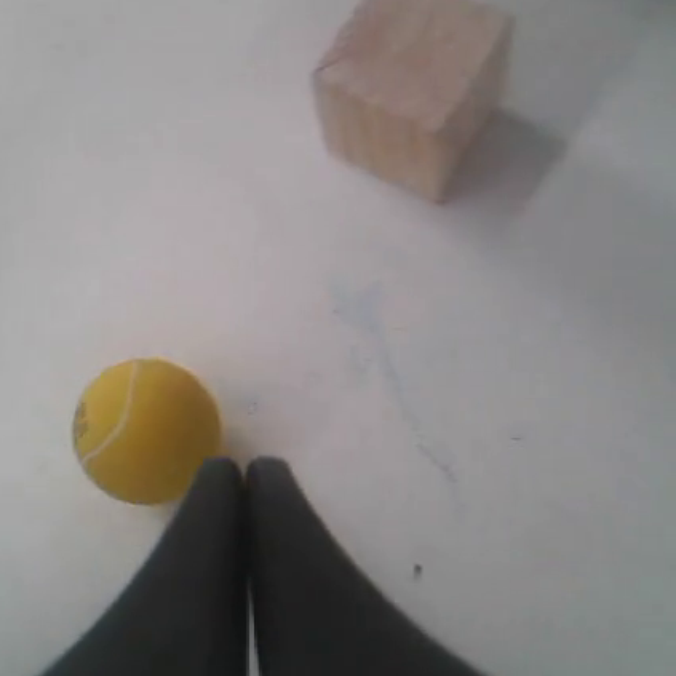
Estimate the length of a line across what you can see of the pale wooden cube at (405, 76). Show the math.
Real span ≈ 7.7 cm
Edges: (335, 40), (486, 118)
Span in pixels = √((486 - 335)² + (118 - 40)²) = 170 px
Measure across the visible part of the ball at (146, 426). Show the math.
Real span ≈ 5.6 cm
Edges: (97, 486), (190, 374)
Span in pixels = √((190 - 97)² + (486 - 374)²) = 146 px
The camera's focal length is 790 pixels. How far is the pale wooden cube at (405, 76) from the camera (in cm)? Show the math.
Depth = focal length · real span / span in pixels = 790 · 7.7 / 170 = 35.8 cm
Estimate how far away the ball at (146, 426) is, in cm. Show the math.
Depth = focal length · real span / span in pixels = 790 · 5.6 / 146 = 30.3 cm
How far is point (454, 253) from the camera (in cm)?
36.8
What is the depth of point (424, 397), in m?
0.345
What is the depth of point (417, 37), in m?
0.339
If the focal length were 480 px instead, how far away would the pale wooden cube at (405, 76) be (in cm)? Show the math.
Depth = focal length · real span / span in pixels = 480 · 7.7 / 170 = 21.7 cm
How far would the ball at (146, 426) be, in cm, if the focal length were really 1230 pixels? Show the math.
Depth = focal length · real span / span in pixels = 1230 · 5.6 / 146 = 47.2 cm
